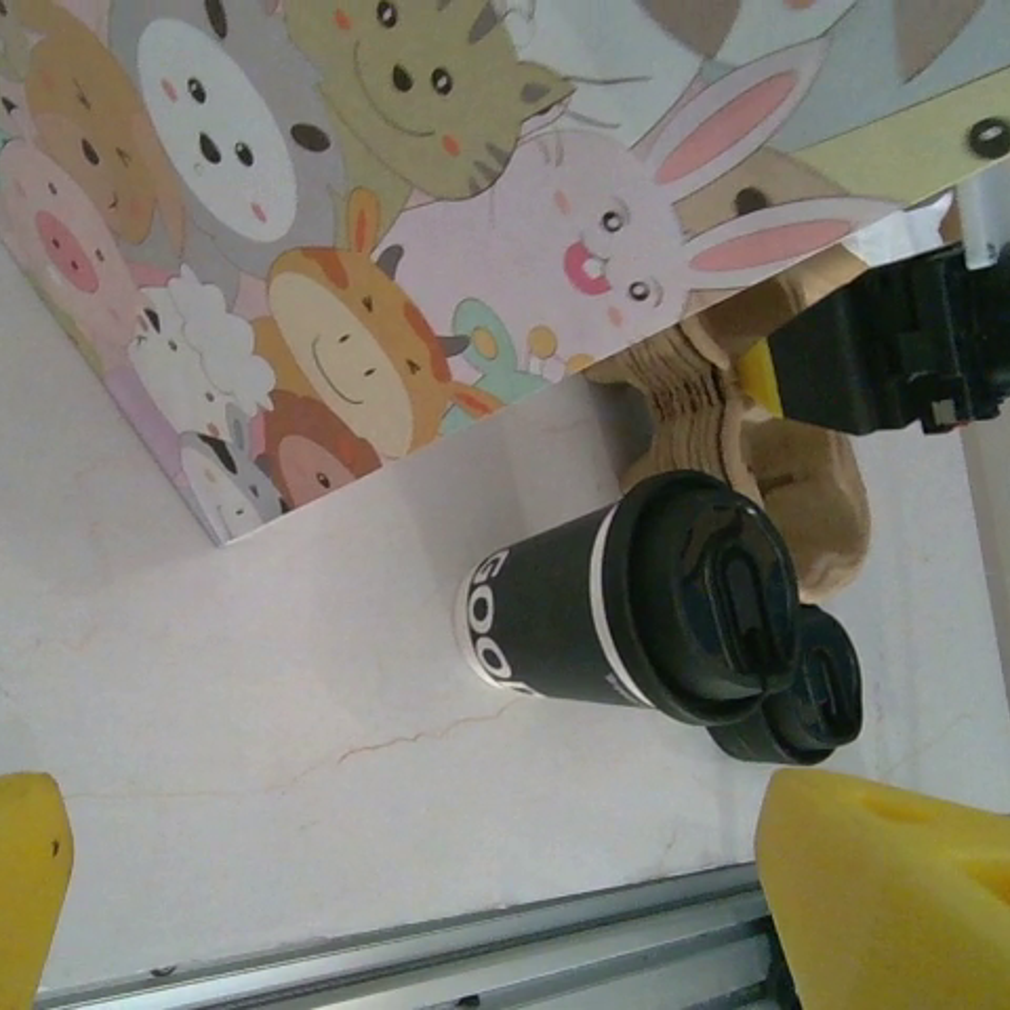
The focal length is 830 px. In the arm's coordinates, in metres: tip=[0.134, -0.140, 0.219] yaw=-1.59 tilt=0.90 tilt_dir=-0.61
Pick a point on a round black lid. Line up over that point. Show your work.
Round black lid: pixel (649, 609)
Spot straight below the gripper: (33, 757)
Offset right in the image ≈ 0.159 m
Offset up in the image ≈ 0.044 m
Image right, in the arm's axes = (cos(yaw), sin(yaw)) = (cos(-1.59), sin(-1.59)) = (-0.019, -1.000)
Image up, in the arm's axes = (-sin(yaw), cos(yaw)) = (1.000, -0.019)
Move = offset right × image right + offset up × image up = 0.159 × (-0.019, -1.000) + 0.044 × (1.000, -0.019) = (0.041, -0.160) m
New position = tip + move = (0.134, -0.140) + (0.041, -0.160) = (0.175, -0.300) m
Distance to move = √(0.041² + (-0.160)²) = 0.165 m
Lined up already (within 0.02 m)? 0.165 ≥ 0.02, so no
